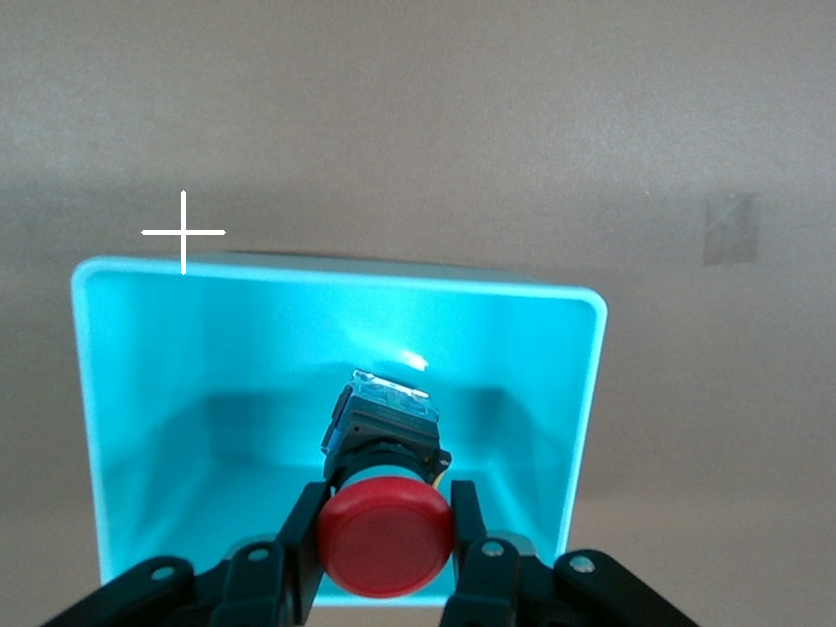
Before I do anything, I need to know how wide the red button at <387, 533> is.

3.5 cm

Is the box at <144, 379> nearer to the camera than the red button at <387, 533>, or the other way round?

the red button

